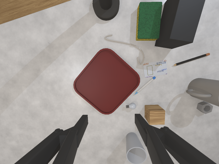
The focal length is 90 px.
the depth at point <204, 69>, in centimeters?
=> 34.9cm from the camera.
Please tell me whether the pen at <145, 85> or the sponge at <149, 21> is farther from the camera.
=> The pen is further away.
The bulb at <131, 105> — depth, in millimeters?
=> I'd say 358mm.
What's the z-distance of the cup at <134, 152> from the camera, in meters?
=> About 0.361m from the camera.
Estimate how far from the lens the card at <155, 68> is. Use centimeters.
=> Roughly 35.3cm.
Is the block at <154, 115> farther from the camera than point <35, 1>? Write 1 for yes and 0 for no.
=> 0
